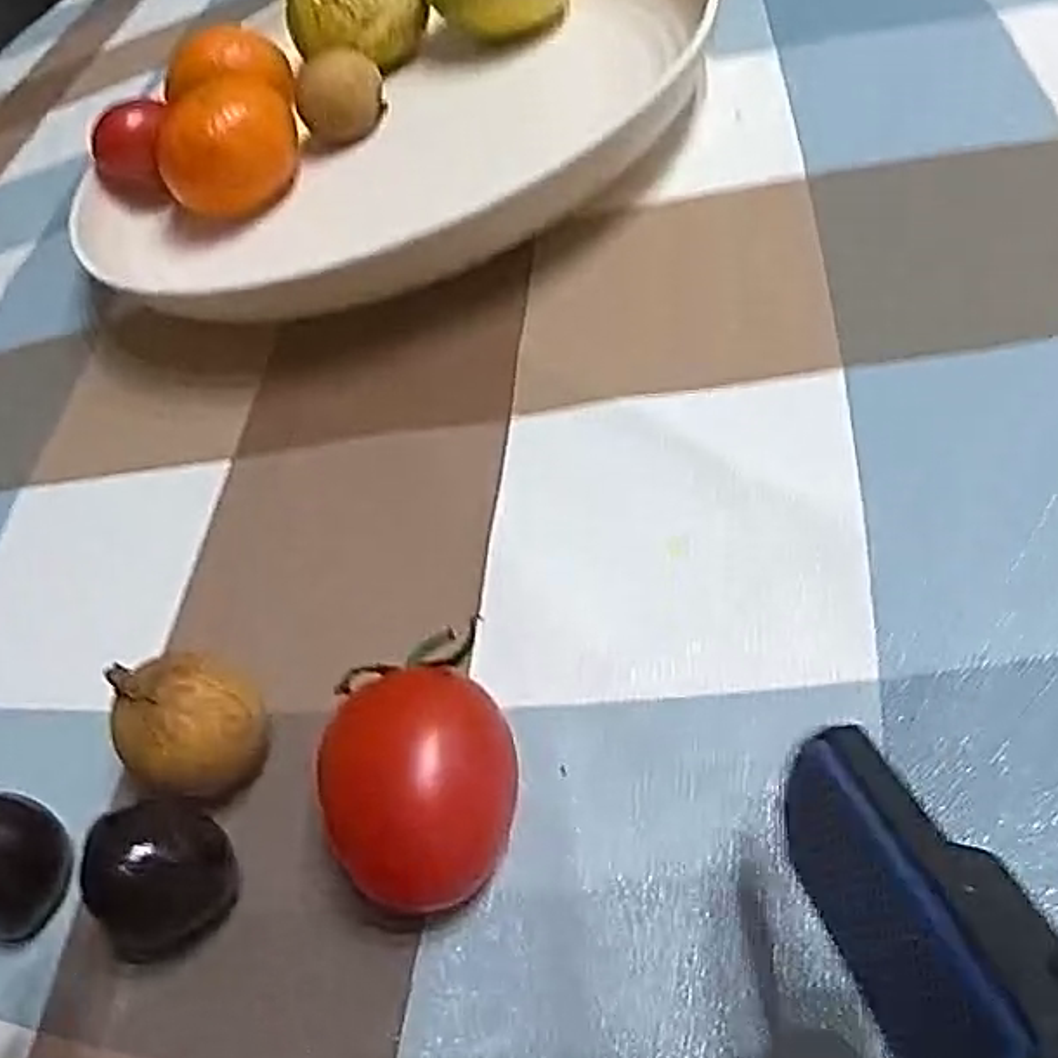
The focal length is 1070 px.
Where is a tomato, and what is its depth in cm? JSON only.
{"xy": [417, 788], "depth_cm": 14.0}
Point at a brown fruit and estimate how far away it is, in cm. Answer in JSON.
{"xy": [188, 725], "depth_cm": 16.7}
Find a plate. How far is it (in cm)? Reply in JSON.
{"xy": [552, 188], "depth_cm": 22.7}
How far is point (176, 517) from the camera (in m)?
0.236
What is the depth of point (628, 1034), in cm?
12.4
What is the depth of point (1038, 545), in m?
0.146
